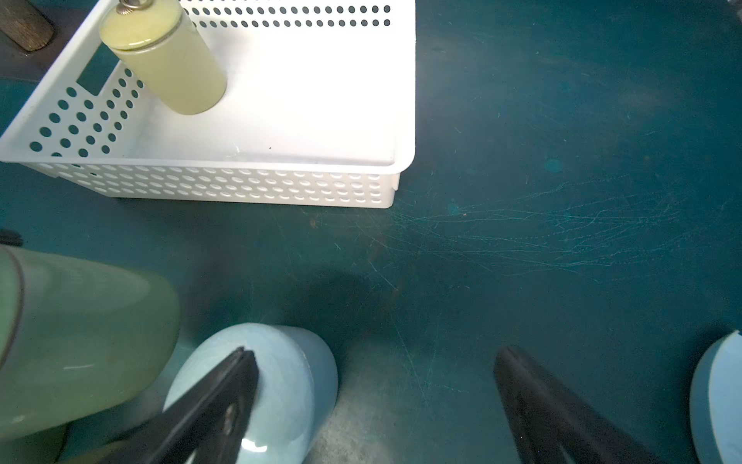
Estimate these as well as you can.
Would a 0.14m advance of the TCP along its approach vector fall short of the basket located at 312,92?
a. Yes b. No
a. Yes
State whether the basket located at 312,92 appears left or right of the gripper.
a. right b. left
b. left
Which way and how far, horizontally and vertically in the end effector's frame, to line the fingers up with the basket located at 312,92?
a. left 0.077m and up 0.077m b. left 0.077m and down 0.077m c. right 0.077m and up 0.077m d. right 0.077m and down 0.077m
a. left 0.077m and up 0.077m
